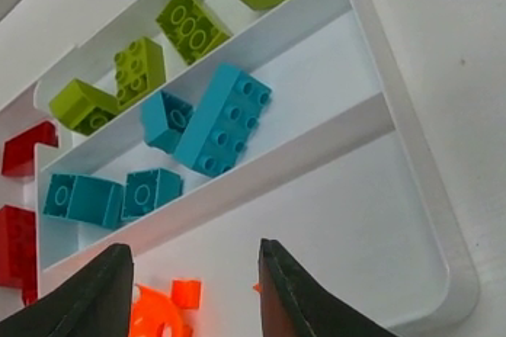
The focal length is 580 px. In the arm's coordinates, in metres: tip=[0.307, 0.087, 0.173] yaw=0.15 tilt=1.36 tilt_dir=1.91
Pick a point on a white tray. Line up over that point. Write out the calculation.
White tray: pixel (336, 176)
Going straight down, the gripper lands at: (418, 320)
Gap right in the picture ≈ -0.035 m
Gap up in the picture ≈ 0.080 m
Picture right, in the arm's axes = (cos(yaw), sin(yaw)) = (cos(0.15), sin(0.15)) = (0.989, 0.149)
Picture up, in the arm's axes = (-sin(yaw), cos(yaw)) = (-0.149, 0.989)
Move = gap right × picture right + gap up × picture up = -0.035 × (0.989, 0.149) + 0.080 × (-0.149, 0.989) = (-0.047, 0.074) m
Goal = tip + move = (0.307, 0.087) + (-0.047, 0.074) = (0.260, 0.161) m
Length of the move = √((-0.047)² + 0.074²) = 0.088 m
Lined up already (within 0.02 m)? 0.088 ≥ 0.02, so no
